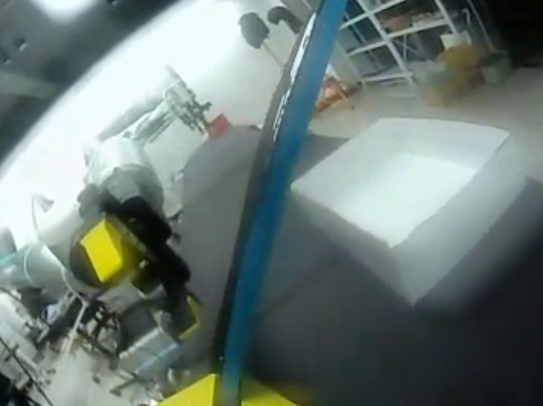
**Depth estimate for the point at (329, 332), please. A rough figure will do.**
about 0.4 m

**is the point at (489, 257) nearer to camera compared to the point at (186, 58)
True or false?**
true

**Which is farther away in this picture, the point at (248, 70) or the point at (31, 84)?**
the point at (248, 70)

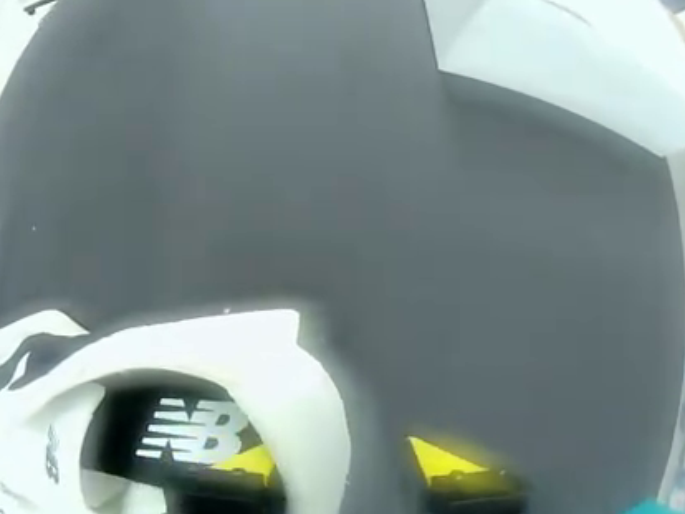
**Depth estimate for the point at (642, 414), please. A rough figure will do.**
about 0.2 m

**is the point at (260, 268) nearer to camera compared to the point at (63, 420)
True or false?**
false

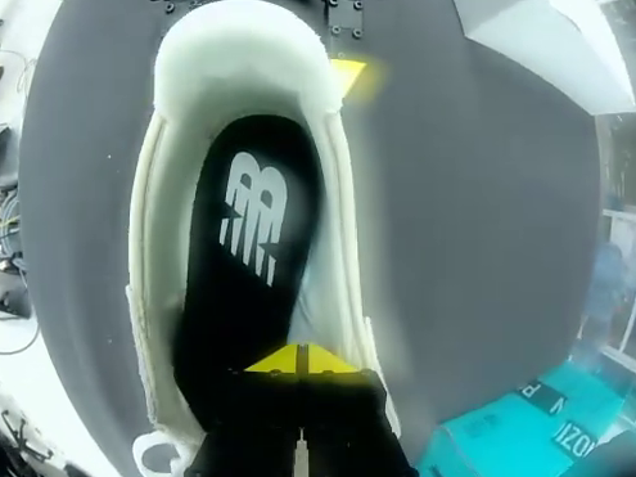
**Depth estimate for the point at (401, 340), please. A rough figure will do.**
about 0.2 m

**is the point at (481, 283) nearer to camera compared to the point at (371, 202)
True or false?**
false

